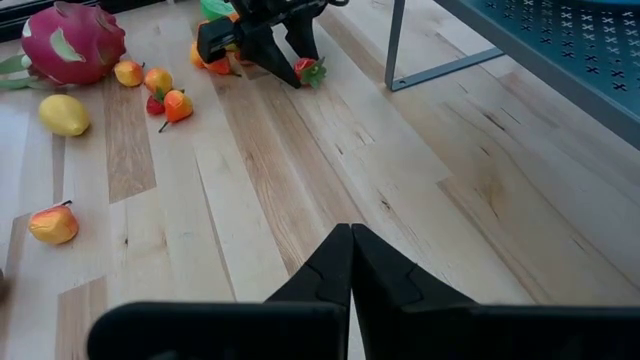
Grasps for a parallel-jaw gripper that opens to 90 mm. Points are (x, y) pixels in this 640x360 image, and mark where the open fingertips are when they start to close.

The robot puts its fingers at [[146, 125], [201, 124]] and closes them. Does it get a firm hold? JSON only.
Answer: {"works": false, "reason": "misses"}

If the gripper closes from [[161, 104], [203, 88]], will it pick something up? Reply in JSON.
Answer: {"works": false, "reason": "misses"}

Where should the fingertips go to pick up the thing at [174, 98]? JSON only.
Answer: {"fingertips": [[158, 122], [201, 103]]}

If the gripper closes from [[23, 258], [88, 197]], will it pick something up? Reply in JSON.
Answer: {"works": true}

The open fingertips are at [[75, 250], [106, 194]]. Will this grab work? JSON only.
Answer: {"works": false, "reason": "slips"}

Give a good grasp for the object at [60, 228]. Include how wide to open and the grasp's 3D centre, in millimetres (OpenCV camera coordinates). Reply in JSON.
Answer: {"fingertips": [[48, 252], [75, 207]], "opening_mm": 45, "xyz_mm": [-234, 43, 290]}

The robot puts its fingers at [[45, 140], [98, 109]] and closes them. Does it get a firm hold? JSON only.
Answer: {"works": true}

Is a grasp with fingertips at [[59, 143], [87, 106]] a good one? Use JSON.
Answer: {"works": true}

